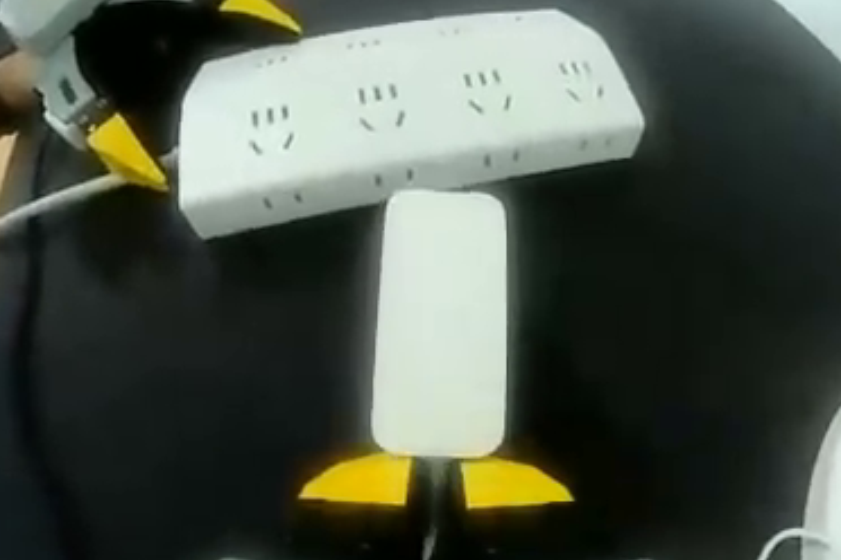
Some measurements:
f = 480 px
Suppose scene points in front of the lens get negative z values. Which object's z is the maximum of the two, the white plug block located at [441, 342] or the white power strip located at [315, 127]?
the white plug block
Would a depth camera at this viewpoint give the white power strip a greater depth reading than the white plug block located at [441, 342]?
yes
